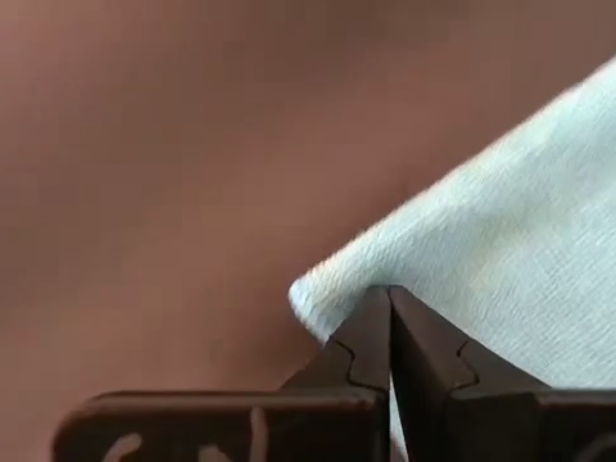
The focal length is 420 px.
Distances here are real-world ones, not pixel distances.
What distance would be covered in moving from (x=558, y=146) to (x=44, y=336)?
16.8 centimetres

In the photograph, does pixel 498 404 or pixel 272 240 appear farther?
pixel 272 240

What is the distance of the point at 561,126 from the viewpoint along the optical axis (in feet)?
0.363

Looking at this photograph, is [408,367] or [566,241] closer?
[408,367]

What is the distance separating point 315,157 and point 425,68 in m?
0.042

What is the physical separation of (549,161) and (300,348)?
0.090 m

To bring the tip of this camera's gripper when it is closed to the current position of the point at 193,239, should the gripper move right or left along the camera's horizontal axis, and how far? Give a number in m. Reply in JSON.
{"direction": "left", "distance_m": 0.056}

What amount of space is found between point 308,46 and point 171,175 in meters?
0.059

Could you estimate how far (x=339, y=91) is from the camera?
0.126 m

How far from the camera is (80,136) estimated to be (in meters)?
0.143

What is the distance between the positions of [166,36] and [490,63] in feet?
0.335

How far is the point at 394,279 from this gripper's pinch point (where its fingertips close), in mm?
10

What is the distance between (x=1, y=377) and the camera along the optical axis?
143 mm

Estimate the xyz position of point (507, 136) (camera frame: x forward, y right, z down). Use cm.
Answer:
(11.4, 5.7, -2.7)

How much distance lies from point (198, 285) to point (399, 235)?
0.063 metres

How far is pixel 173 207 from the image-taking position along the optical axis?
0.442 ft

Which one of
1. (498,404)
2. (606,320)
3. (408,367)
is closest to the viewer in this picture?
(498,404)

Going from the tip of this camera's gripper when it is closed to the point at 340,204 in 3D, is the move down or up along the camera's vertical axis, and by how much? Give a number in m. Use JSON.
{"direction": "up", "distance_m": 0.028}

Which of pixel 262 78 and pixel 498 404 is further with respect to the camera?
pixel 262 78

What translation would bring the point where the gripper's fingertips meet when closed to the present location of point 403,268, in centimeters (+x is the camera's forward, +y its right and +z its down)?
(0.7, 0.6, -0.9)

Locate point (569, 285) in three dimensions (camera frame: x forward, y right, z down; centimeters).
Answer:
(11.2, 7.5, 1.6)

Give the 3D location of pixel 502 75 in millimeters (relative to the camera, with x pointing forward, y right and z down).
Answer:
(116, 57, -46)

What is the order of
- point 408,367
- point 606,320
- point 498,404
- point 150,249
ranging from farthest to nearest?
point 150,249 > point 606,320 > point 408,367 > point 498,404

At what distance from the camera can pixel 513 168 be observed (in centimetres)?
11.2

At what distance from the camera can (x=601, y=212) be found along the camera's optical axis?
0.112m

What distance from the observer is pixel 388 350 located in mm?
69

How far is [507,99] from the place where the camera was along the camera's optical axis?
0.378ft
